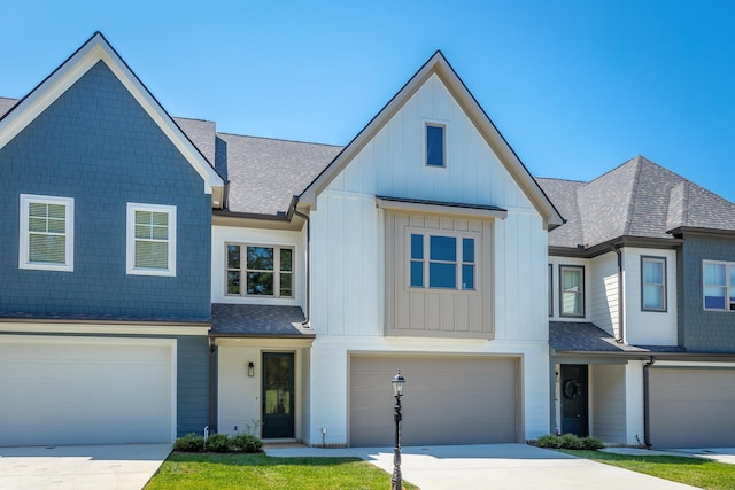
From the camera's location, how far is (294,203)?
672 inches

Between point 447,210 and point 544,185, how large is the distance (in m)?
7.34

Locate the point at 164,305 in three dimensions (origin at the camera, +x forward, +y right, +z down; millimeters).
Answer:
(15898, -4278, 1285)

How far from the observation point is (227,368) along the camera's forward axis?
17781 mm

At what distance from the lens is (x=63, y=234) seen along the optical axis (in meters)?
15.5

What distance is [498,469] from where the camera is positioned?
45.7ft

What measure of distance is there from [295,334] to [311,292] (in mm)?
1141

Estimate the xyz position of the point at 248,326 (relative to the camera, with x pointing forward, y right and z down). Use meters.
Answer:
(16.45, -2.60, 1.78)

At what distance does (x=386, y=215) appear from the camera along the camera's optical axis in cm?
1747

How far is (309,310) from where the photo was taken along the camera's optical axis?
1688 centimetres

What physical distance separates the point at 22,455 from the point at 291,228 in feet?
25.4

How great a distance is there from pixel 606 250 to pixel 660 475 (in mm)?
7331

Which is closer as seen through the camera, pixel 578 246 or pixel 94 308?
pixel 94 308

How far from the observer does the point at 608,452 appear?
17.0 m

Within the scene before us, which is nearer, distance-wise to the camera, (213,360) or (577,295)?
(213,360)

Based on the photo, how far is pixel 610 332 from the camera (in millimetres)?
19766

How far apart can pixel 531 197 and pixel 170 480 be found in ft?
36.8

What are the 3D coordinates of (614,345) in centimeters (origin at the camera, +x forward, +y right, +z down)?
(1891, 621, 254)

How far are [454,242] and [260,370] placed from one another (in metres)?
5.55

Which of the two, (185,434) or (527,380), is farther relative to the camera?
(527,380)

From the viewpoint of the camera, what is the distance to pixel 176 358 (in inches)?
620
